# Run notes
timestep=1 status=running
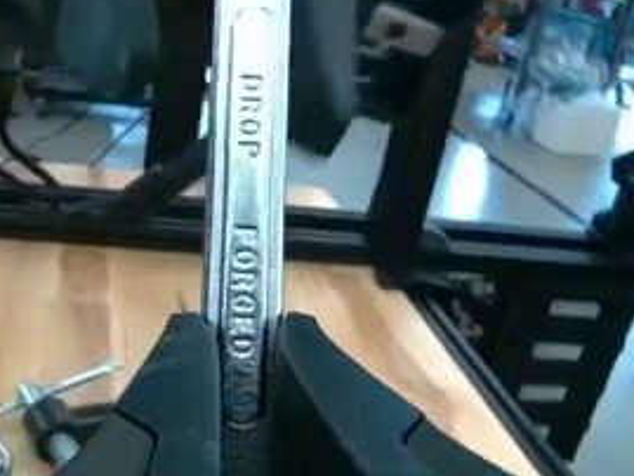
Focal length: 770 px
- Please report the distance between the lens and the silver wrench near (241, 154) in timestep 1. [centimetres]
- 10.7 cm.
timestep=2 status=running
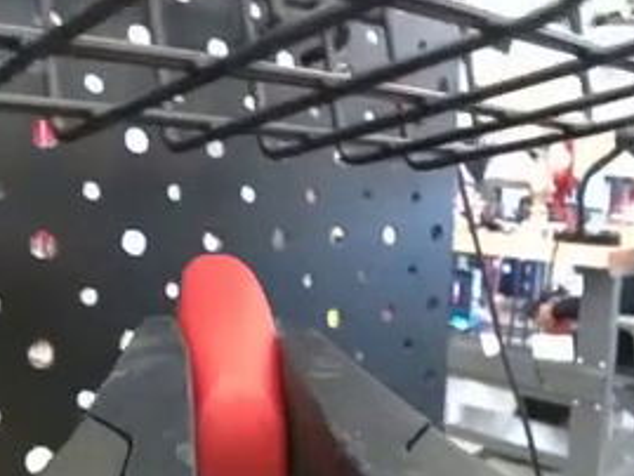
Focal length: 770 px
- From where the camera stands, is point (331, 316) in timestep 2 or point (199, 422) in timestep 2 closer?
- Point (199, 422) in timestep 2.
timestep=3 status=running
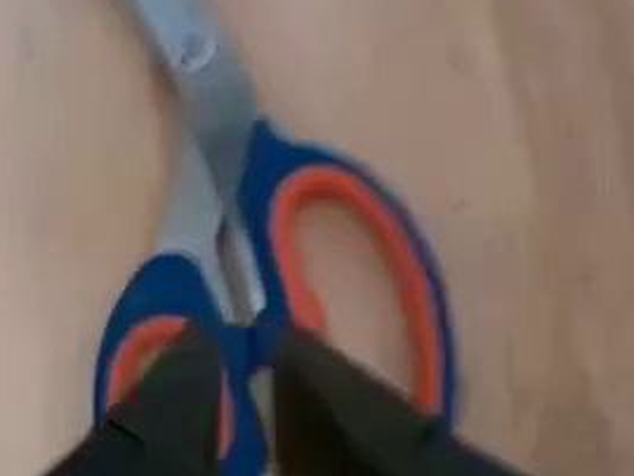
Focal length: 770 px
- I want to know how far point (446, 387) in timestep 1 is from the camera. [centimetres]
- 49.7 cm.
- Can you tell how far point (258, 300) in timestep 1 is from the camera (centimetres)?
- 10.4 cm.
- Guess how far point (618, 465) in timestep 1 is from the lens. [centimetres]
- 187.1 cm.
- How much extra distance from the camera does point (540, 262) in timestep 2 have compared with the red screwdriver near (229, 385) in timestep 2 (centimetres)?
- 192.4 cm.
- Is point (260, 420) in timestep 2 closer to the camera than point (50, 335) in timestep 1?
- Yes.
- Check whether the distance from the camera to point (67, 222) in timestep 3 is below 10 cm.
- No.
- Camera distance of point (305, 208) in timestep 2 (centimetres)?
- 23.7 cm.
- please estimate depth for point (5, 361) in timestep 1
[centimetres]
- 41.6 cm.
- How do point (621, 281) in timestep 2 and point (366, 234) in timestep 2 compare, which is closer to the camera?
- Point (366, 234) in timestep 2.
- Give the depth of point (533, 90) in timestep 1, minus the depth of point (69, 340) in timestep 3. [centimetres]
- 458.6 cm.
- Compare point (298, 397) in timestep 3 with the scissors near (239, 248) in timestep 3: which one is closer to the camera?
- Point (298, 397) in timestep 3.
